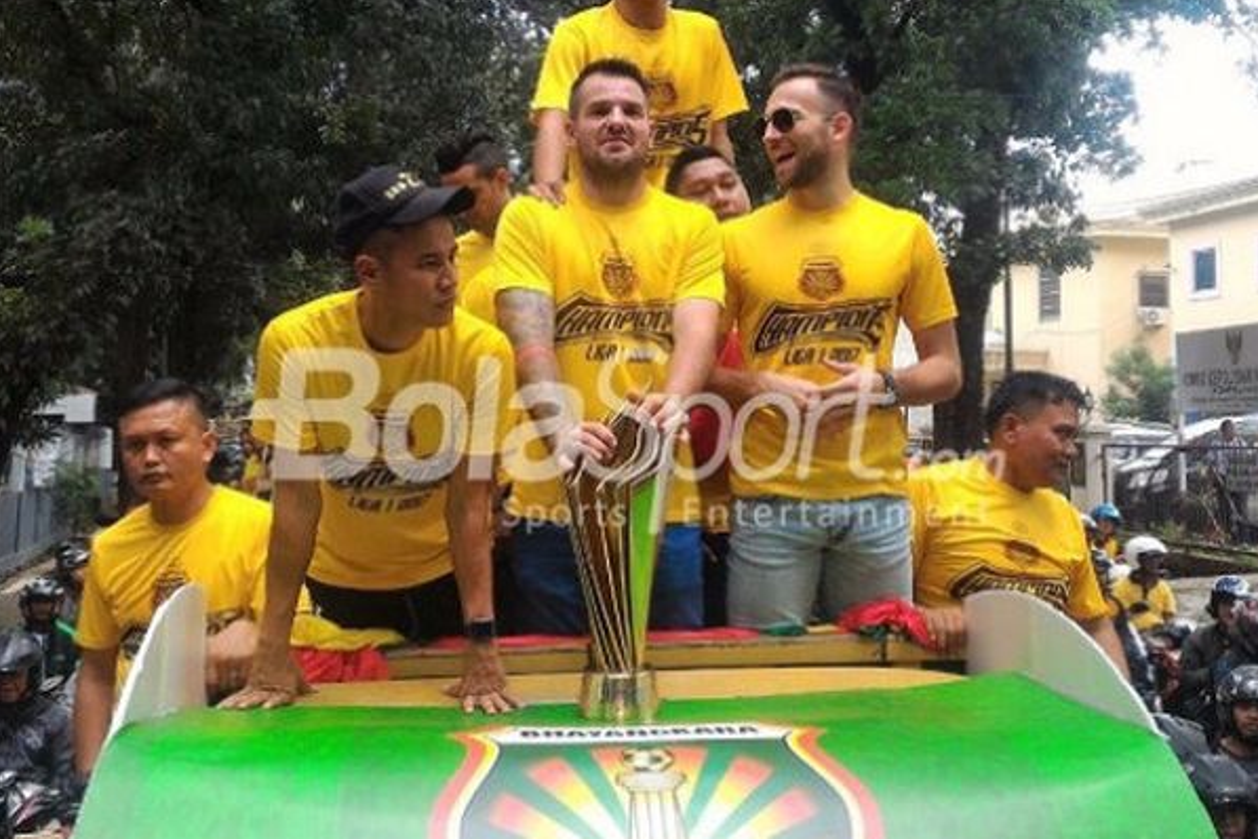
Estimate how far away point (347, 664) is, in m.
3.932
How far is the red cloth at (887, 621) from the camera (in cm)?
418.4
